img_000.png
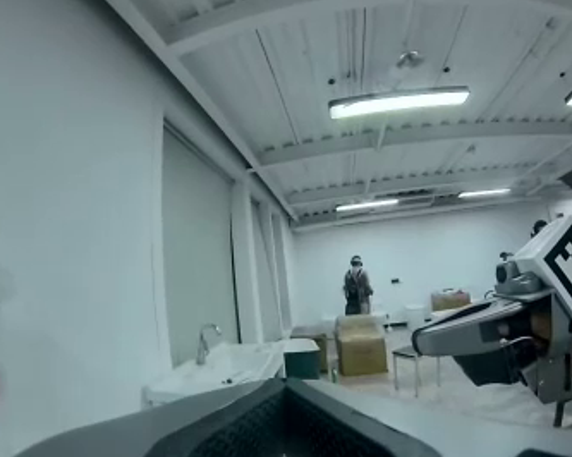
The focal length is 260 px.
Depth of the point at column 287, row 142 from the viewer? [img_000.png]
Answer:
328 cm
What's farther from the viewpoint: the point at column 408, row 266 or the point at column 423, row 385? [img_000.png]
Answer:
the point at column 408, row 266
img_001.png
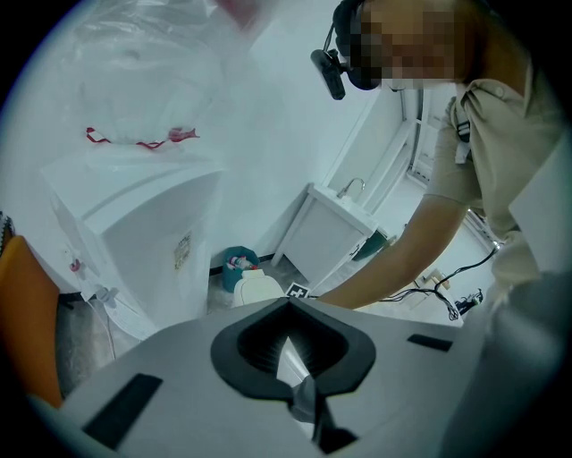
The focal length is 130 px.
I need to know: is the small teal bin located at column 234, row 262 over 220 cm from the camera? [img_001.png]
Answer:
no
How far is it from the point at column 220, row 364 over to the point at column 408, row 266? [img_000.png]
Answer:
424 cm
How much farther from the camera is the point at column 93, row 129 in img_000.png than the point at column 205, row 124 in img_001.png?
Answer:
70 cm
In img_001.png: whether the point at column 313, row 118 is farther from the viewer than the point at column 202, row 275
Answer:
yes
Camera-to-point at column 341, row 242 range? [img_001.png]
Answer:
88 cm
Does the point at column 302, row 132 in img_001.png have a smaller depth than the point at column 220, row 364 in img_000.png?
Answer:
yes
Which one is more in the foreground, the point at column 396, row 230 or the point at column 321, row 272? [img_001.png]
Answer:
the point at column 321, row 272
